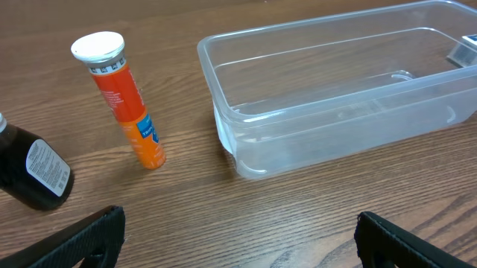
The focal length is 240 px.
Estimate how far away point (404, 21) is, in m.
0.29
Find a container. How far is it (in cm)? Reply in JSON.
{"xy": [333, 85], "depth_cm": 34.5}
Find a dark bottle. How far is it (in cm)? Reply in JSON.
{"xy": [37, 178], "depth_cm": 20.5}
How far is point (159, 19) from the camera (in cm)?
51.9
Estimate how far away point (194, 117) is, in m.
0.31
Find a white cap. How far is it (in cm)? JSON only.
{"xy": [98, 47], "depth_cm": 16.3}
